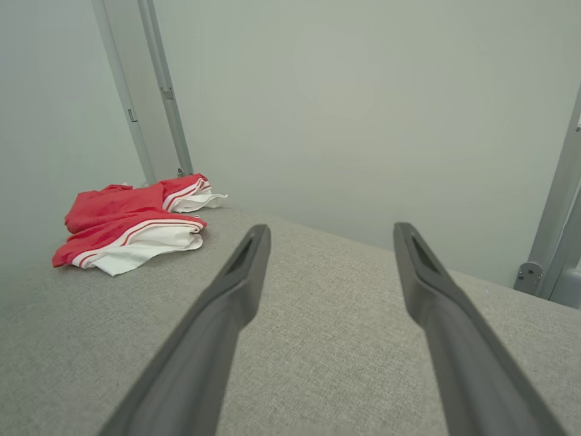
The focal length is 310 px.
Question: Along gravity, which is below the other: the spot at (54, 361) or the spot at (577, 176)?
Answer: the spot at (54, 361)

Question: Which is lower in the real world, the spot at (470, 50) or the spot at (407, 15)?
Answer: the spot at (470, 50)

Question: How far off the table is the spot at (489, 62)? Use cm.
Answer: 18.7 centimeters

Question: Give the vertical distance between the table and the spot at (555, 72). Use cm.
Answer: 17.2 centimeters

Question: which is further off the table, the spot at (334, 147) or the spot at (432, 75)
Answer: the spot at (432, 75)

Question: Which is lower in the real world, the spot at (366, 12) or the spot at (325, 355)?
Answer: the spot at (325, 355)

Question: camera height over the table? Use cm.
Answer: 20.5 centimeters

